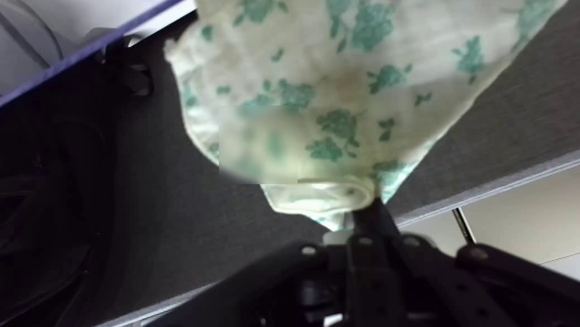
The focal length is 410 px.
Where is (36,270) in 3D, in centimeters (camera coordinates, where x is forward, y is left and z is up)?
(43.9, 27.3, -11.5)

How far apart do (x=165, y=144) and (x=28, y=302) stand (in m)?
0.27

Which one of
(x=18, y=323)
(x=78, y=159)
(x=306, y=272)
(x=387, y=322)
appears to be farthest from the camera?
(x=78, y=159)

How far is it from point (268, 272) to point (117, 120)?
623mm

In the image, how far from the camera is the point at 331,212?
15.7cm

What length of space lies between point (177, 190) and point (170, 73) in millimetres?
195

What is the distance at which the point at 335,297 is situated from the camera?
0.12m

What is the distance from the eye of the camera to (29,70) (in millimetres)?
608

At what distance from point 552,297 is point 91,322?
0.57 m

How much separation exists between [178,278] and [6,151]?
0.25 metres

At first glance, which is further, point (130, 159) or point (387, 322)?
point (130, 159)

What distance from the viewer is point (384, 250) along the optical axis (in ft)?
0.40

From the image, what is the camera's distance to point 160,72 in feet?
2.15

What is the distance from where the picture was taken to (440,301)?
3.68 inches

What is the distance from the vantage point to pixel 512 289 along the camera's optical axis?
10.8cm

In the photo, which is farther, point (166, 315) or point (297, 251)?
point (297, 251)

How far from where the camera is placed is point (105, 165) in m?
0.54

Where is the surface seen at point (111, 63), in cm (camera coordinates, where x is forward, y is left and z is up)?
(66.2, 28.5, 15.9)

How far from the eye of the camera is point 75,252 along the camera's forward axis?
464 millimetres

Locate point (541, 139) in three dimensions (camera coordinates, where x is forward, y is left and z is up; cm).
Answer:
(41.7, -25.7, 2.5)

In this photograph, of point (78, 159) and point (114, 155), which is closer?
point (78, 159)

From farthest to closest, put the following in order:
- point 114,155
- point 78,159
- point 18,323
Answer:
point 114,155
point 78,159
point 18,323

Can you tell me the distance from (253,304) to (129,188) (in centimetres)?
56.1
